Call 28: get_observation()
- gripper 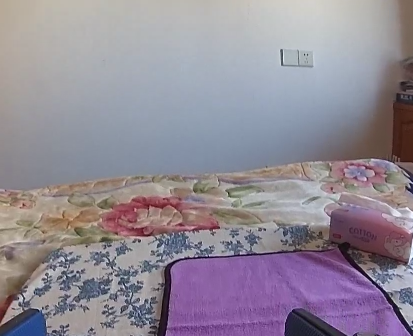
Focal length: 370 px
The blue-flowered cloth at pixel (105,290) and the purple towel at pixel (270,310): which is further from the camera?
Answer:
For the blue-flowered cloth at pixel (105,290) versus the purple towel at pixel (270,310), the deeper object is the blue-flowered cloth.
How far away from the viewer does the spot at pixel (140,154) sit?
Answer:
The spot at pixel (140,154) is at a depth of 70.6in.
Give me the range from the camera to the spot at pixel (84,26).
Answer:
The spot at pixel (84,26) appears at a camera distance of 64.2in.
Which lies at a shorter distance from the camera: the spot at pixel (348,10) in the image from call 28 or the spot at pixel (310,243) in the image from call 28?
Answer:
Out of the spot at pixel (348,10) in the image from call 28 and the spot at pixel (310,243) in the image from call 28, closest to the camera is the spot at pixel (310,243) in the image from call 28.
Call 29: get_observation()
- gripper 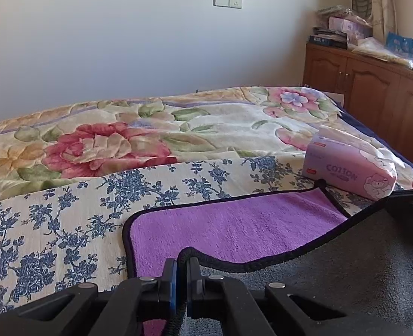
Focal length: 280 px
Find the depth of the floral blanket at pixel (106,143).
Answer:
The floral blanket at pixel (106,143) sits 22.2in from the camera.
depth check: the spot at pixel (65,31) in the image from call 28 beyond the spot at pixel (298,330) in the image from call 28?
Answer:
yes
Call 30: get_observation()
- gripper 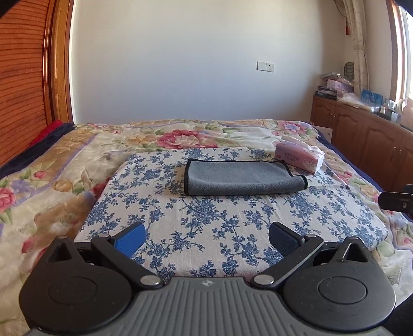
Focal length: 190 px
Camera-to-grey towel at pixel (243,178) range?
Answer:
The camera sees the grey towel at pixel (243,178) at a depth of 18.7in.
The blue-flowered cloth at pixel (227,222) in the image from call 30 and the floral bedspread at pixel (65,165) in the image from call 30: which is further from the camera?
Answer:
Comparing the blue-flowered cloth at pixel (227,222) in the image from call 30 with the floral bedspread at pixel (65,165) in the image from call 30, the object at greater depth is the floral bedspread.
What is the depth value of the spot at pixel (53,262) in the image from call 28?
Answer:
The spot at pixel (53,262) in the image from call 28 has a depth from the camera of 21.9in.
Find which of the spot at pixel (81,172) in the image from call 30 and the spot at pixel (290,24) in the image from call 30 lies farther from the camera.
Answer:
Between the spot at pixel (290,24) in the image from call 30 and the spot at pixel (81,172) in the image from call 30, the one that lies farther from the camera is the spot at pixel (290,24) in the image from call 30.
